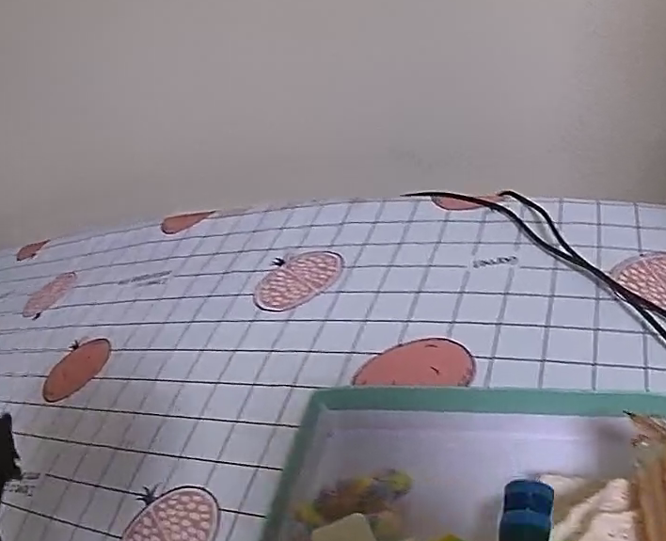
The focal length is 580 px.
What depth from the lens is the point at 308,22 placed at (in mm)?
506

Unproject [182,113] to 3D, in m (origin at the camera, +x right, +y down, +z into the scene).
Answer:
(-0.172, -0.179, 0.615)

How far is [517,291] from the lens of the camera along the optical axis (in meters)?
0.357

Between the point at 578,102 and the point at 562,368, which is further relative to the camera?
the point at 578,102

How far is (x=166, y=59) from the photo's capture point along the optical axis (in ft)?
1.906

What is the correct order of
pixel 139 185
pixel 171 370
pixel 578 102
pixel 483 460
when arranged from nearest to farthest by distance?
pixel 483 460, pixel 171 370, pixel 578 102, pixel 139 185

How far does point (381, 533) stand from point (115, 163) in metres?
0.616

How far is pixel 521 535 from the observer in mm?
81

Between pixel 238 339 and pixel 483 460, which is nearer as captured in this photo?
pixel 483 460

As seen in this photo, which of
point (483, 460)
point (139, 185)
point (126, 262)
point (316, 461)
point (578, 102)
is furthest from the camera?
point (139, 185)

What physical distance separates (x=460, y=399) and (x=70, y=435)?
0.936ft

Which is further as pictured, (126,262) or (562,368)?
(126,262)

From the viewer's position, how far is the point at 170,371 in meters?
0.397

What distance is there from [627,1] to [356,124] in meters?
0.268

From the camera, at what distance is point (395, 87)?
1.691ft

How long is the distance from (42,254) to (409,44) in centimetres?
49.6

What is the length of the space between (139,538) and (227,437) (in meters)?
0.078

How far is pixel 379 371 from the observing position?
33.3cm

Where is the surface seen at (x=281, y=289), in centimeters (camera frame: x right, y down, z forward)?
(-3.8, 1.3, 43.2)

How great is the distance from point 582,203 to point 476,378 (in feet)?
0.646

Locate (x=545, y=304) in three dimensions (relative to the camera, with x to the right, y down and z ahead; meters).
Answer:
(0.130, 0.019, 0.341)

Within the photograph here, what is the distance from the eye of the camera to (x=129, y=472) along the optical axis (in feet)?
1.089

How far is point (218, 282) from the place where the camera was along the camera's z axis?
0.470m
